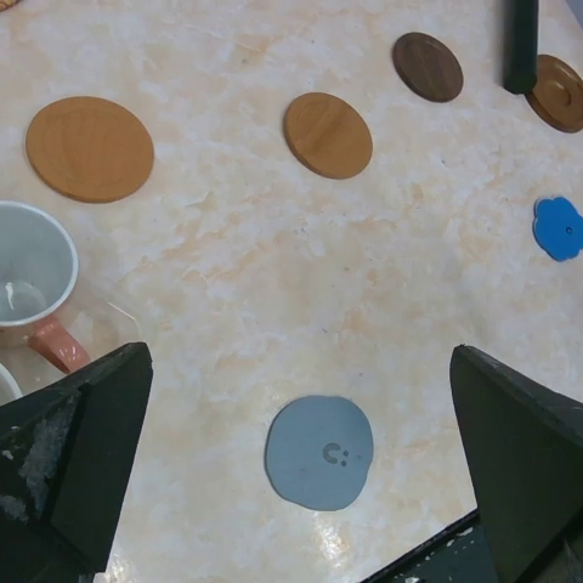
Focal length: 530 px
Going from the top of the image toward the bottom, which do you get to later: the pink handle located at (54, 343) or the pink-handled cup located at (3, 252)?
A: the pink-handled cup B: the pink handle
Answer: B
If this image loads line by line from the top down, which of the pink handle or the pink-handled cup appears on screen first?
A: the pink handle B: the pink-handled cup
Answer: B
